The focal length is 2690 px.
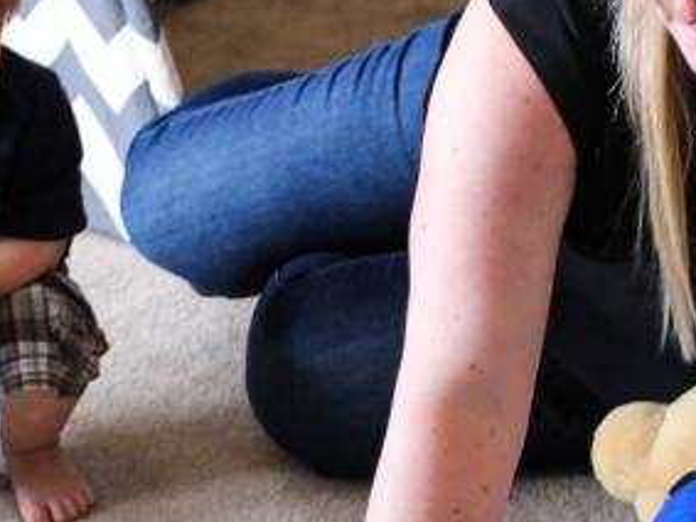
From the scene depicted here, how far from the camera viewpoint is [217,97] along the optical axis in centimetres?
227

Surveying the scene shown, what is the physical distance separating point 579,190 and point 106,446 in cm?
56

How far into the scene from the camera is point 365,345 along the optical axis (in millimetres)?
2028

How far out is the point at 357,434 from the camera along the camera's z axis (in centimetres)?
202

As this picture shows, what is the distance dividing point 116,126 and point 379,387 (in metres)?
0.47

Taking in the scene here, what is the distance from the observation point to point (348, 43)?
2.83 m

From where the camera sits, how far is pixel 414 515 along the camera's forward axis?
1.34m

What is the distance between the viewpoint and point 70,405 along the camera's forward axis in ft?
6.68

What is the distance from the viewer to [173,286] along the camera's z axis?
2357 millimetres

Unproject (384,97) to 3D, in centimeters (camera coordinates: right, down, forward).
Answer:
(3, -12, 200)

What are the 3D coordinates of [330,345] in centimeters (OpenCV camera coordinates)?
(-1, 6, 204)

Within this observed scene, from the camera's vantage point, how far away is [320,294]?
2057mm

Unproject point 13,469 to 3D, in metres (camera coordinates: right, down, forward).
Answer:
(-0.25, 0.16, 2.04)

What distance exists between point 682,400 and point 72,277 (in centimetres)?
69

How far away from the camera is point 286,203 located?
2.09 meters
